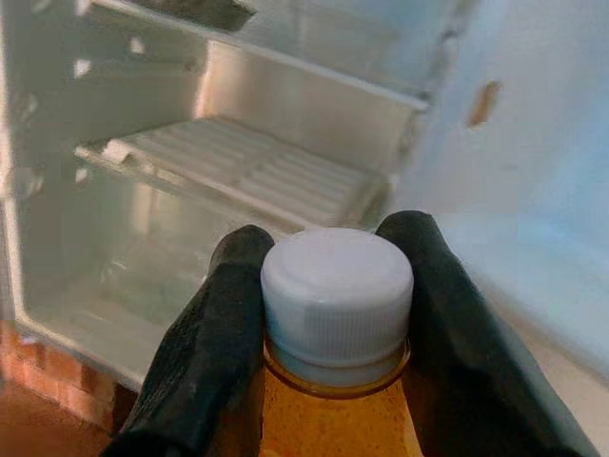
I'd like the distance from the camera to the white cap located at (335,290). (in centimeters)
The camera is 6.3 cm from the white cap located at (335,290).
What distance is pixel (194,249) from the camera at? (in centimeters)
The camera is 46.5 cm from pixel (194,249).
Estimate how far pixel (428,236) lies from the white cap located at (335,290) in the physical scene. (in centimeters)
Close to 3.0 cm.
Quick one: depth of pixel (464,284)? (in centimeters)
It's 6.7 cm away.
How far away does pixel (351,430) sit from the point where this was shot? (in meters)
0.072 m from the camera.
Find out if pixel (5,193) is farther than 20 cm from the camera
Yes
